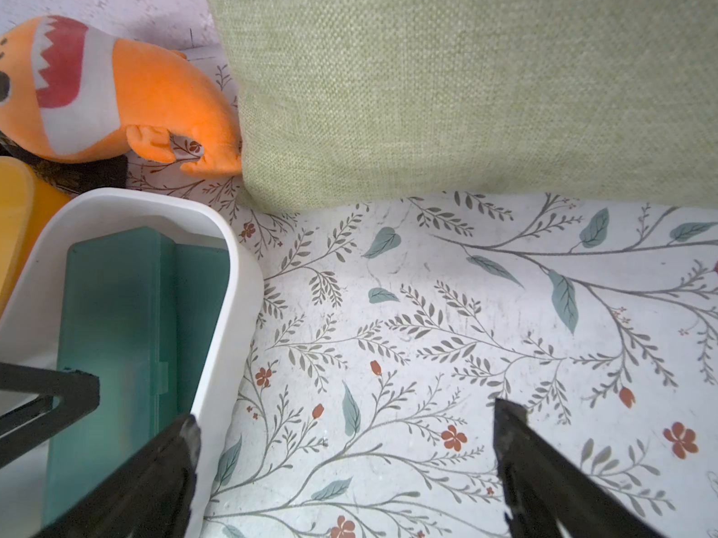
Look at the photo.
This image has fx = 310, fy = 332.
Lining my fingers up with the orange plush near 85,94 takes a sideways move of 21 cm to the left.
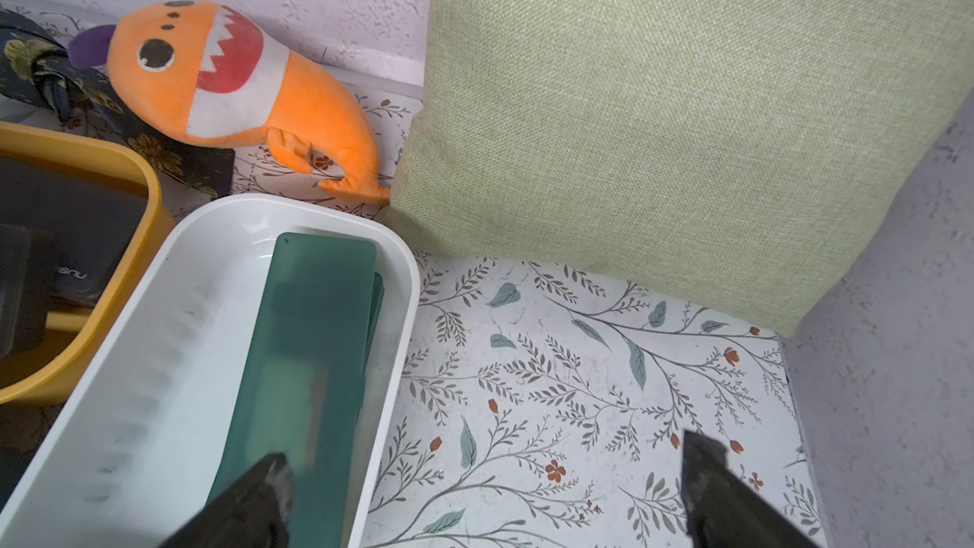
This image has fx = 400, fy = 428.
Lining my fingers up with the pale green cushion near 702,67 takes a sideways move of 12 cm to the right.
